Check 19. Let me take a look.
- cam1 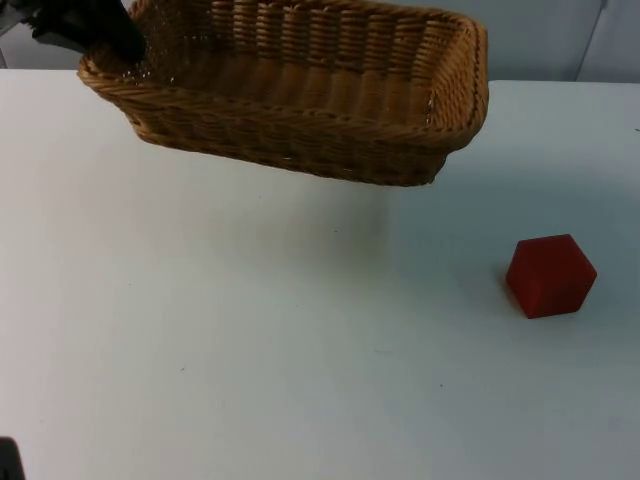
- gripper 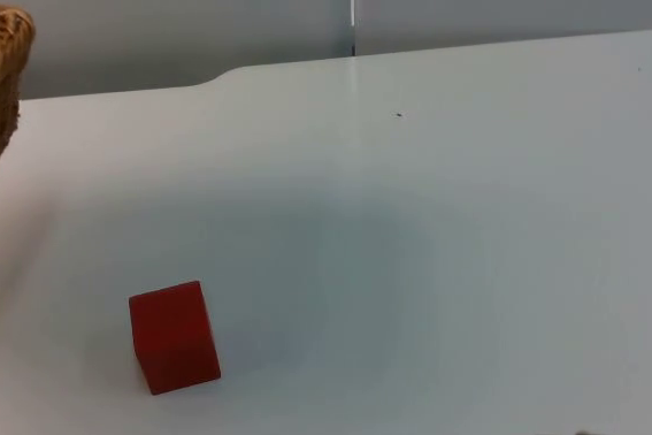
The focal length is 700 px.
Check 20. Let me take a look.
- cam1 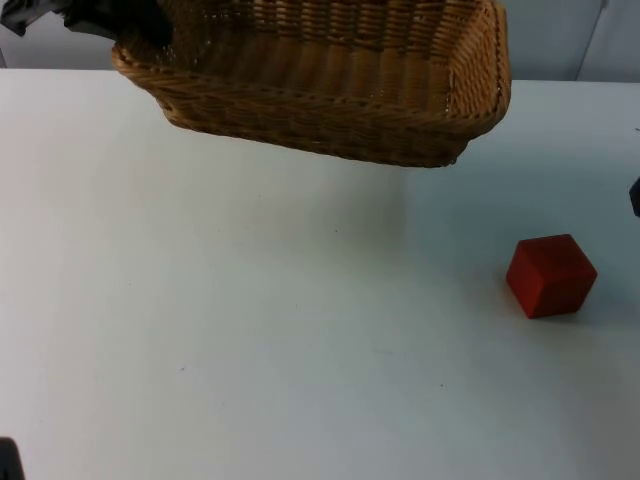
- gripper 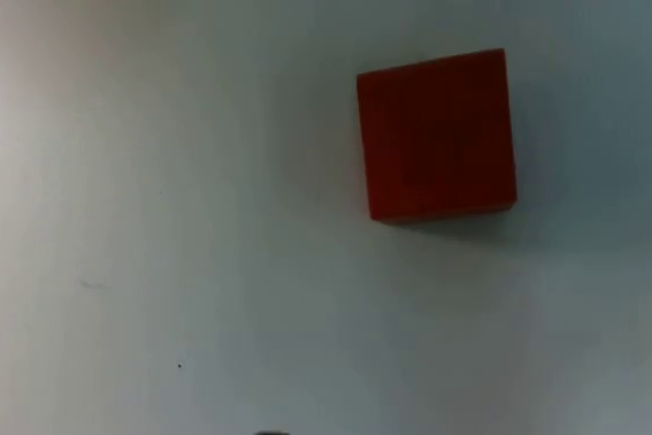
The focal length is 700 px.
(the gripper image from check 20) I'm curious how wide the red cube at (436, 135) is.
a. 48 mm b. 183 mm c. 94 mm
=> a
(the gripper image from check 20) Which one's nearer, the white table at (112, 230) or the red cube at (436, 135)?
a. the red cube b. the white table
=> a
